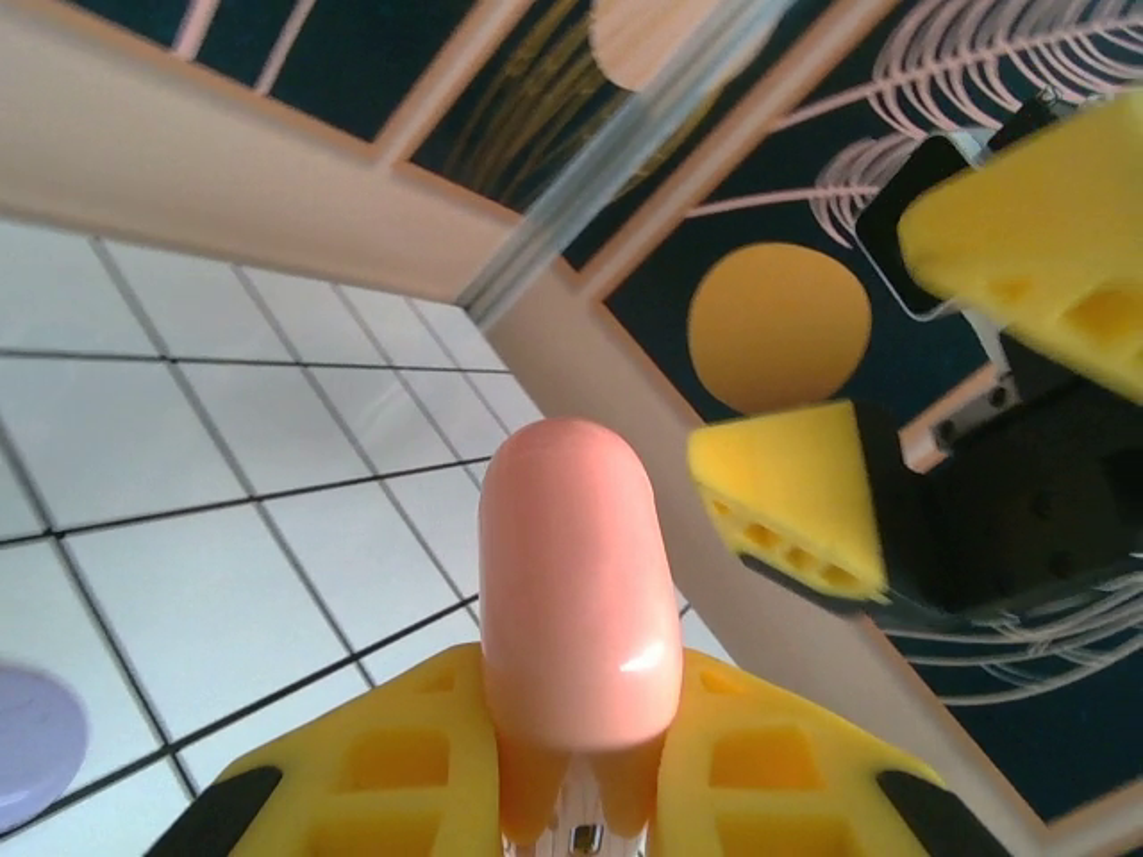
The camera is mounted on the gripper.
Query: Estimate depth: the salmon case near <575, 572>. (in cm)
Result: Somewhere near 6.9 centimeters.
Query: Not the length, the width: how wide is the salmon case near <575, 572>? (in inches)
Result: Best guess: 0.8 inches.
